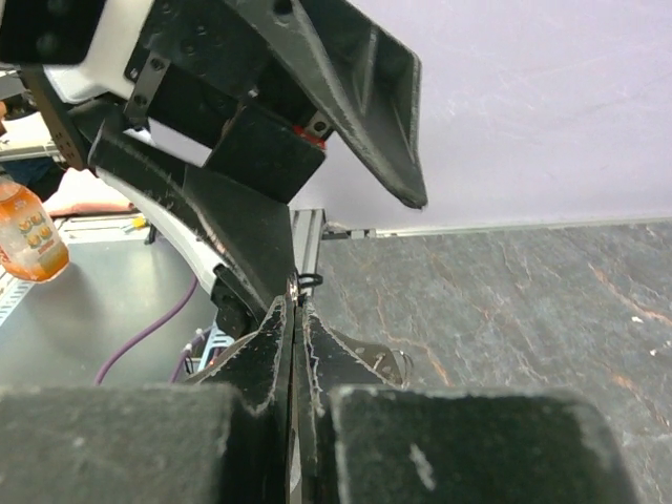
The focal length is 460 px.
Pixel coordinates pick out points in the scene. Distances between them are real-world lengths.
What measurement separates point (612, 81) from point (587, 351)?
0.370 m

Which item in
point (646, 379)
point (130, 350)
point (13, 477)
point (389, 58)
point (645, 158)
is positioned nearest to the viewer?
point (13, 477)

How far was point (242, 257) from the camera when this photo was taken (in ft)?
0.636

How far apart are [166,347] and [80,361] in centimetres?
11.5

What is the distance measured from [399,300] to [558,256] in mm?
227

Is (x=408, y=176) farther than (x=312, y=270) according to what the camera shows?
No

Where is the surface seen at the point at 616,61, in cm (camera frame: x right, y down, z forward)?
(36.5, -24.9, 61.9)

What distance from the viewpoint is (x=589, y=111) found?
2.175ft

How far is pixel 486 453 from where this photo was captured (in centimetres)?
3.2

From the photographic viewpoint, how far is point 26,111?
1.132 metres

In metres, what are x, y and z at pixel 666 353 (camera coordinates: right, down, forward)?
(0.348, 0.107, 0.505)

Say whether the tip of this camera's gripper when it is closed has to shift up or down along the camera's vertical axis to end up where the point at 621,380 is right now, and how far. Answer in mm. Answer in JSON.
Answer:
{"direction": "down", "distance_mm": 114}

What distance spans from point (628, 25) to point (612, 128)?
0.138 meters

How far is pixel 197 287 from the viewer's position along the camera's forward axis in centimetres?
65.9

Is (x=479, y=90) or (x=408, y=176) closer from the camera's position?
(x=408, y=176)

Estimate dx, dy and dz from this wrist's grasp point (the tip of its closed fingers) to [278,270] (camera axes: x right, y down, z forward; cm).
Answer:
(-1.3, -0.9, 5.6)

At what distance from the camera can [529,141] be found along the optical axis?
0.694 m

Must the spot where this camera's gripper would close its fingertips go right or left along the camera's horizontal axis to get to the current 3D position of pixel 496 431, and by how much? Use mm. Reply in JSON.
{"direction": "right", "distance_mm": 25}

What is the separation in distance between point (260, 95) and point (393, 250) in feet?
1.646

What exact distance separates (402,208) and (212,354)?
39.7 centimetres

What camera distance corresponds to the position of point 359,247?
697mm

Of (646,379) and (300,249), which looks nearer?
(646,379)

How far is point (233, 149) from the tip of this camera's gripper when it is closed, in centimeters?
9.7

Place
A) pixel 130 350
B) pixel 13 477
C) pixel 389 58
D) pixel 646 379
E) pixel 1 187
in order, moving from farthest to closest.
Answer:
pixel 1 187
pixel 130 350
pixel 646 379
pixel 389 58
pixel 13 477

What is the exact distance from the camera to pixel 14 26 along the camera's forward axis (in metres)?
0.153

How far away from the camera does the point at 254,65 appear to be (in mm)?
186

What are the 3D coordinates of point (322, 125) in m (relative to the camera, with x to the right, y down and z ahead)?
(-0.007, -0.062, 0.224)
